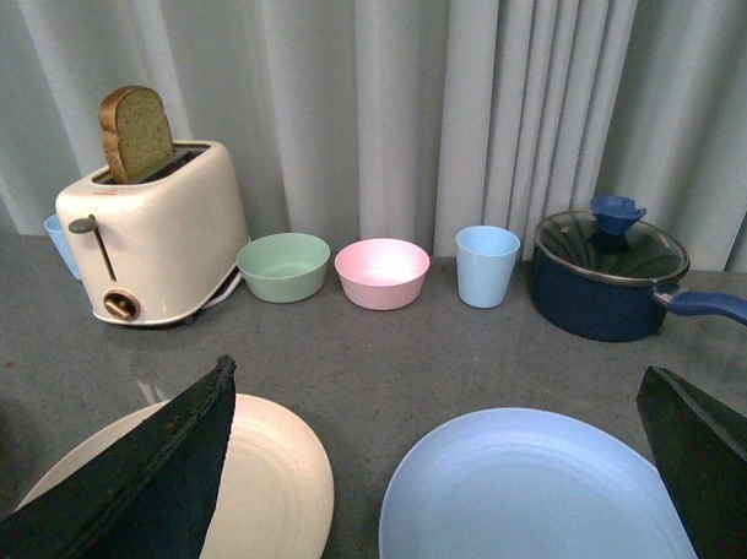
Centering the tool tip on the light blue plate at (534, 492) calls for a sideways translation of 4.0 inches to the right.
Lining up the fingers on the cream plate at (265, 484) means moving them 4.2 inches to the left and 10.3 inches down.
Looking through the camera, the light blue plate at (534, 492) is about 15.0 inches away.
The gripper's remaining advance to be level with the cream plate at (265, 484) is 6.5 inches.
